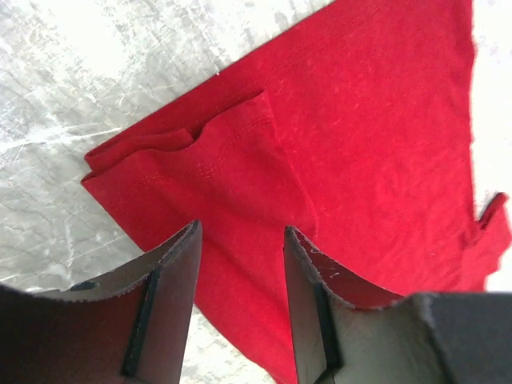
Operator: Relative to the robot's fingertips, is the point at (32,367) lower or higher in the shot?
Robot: Lower
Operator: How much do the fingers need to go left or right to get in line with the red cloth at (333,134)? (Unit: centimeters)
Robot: Right: 6.9 cm
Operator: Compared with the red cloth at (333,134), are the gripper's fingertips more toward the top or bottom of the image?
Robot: Bottom
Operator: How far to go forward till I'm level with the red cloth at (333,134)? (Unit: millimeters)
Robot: 122 mm
